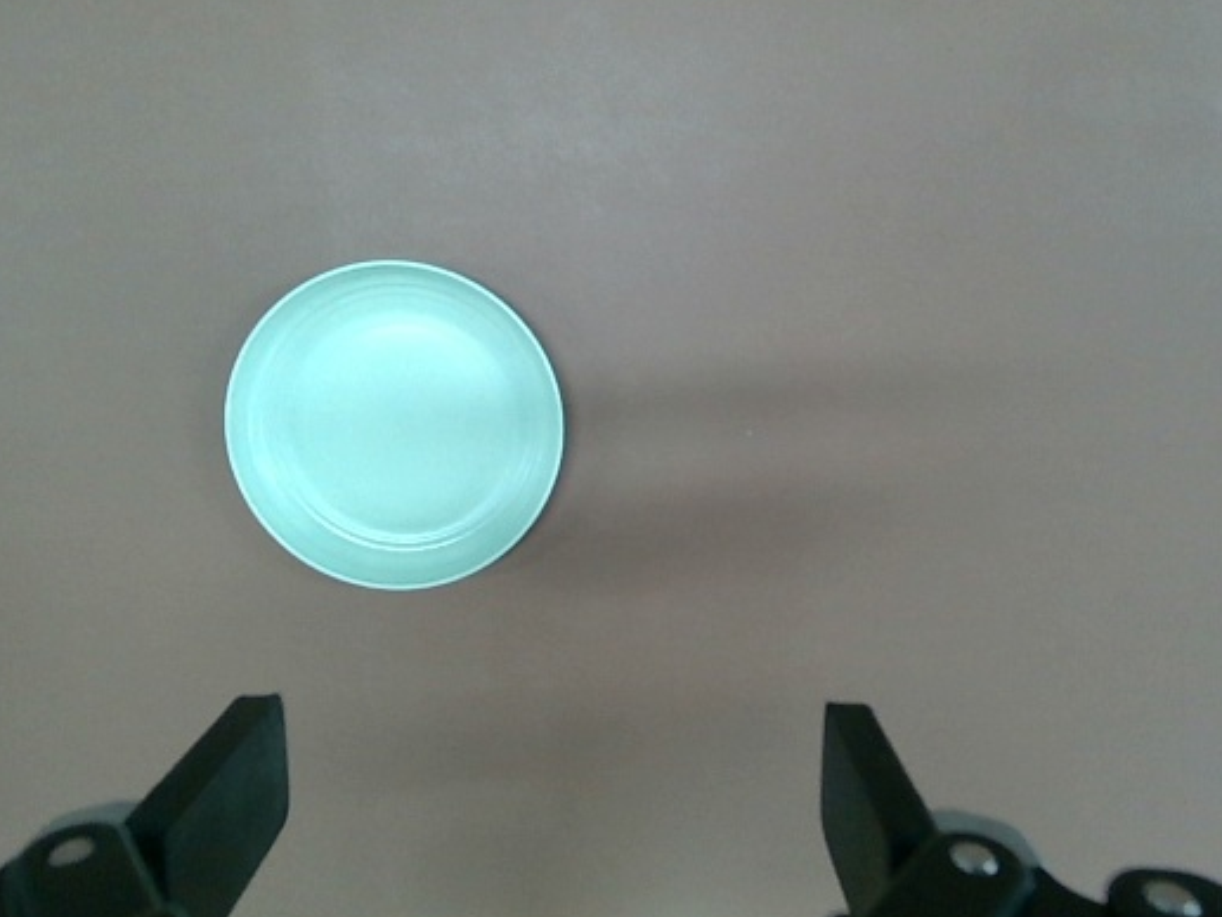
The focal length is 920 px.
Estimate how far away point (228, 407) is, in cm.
53.2
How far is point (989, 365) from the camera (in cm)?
56.9
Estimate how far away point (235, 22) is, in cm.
52.6
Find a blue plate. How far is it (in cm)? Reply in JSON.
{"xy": [393, 419], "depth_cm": 56.0}
